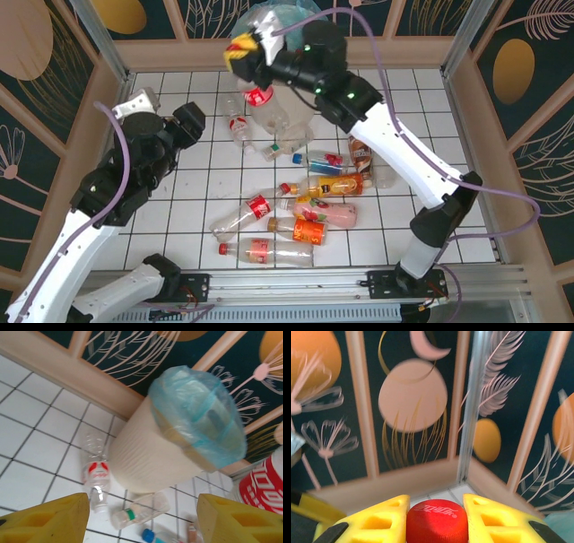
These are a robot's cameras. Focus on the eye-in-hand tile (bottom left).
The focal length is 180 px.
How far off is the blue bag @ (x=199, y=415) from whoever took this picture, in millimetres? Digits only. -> 511
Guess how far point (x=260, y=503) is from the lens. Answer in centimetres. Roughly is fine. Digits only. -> 16
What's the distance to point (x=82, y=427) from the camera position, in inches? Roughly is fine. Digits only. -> 22
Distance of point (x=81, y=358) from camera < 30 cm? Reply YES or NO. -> NO
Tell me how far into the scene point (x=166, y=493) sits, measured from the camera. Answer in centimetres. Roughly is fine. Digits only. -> 60
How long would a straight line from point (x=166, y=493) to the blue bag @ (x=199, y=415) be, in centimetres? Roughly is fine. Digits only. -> 29
